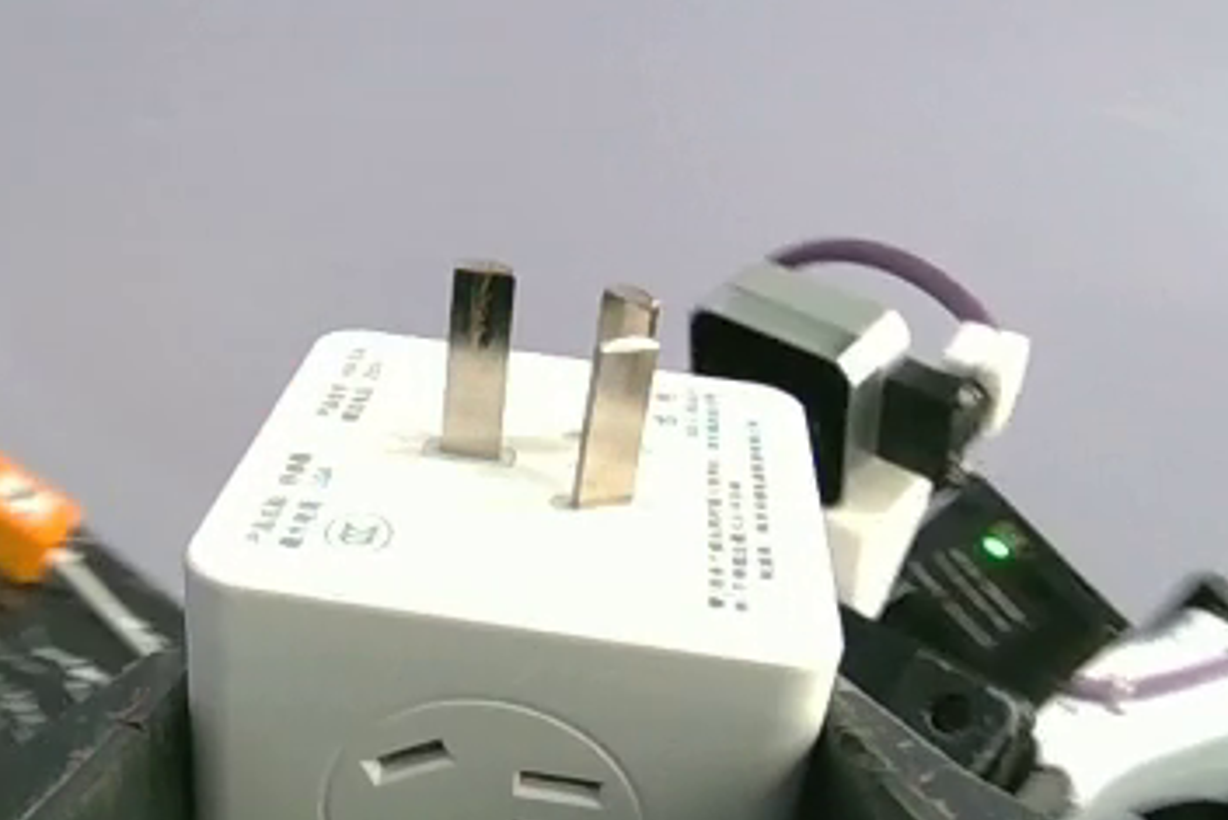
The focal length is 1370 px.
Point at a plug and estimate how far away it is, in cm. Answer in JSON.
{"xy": [518, 622], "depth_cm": 11.5}
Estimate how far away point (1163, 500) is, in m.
0.80
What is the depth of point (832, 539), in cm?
29.6
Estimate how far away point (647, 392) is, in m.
0.13
